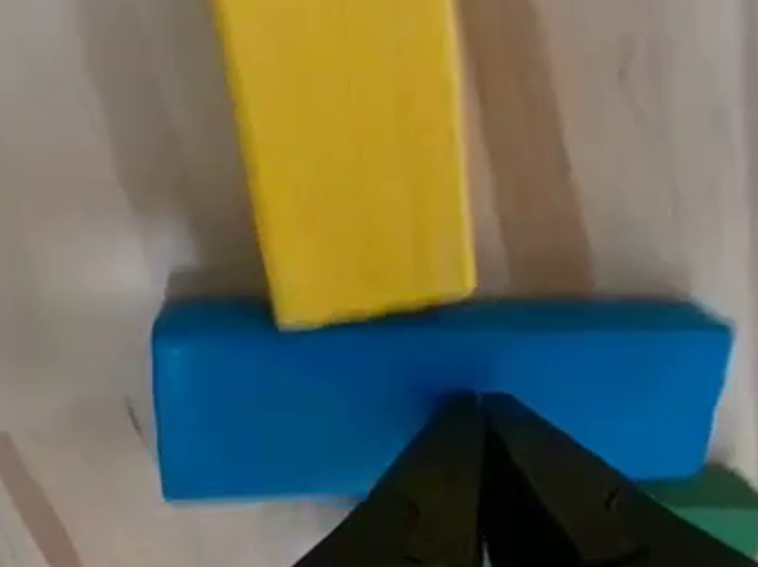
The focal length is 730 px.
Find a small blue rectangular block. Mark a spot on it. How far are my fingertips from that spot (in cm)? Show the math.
Where the fingertips would meet: at (485, 420), depth ≈ 10.9 cm
Small blue rectangular block: at (292, 397), depth ≈ 11.4 cm
Ahead = object depth - fingertip depth = 11.4 - 10.9 = 0.5 cm
Right of the fingertips ≈ -3.0 cm
Down from the fingertips ≈ -0.3 cm
Distance = √(ahead² + right² + down²) = √(0.5² + (-3.0)² + (-0.3)²) = 3.1 cm
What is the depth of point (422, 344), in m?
0.114
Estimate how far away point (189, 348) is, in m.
0.108
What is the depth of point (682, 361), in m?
0.123
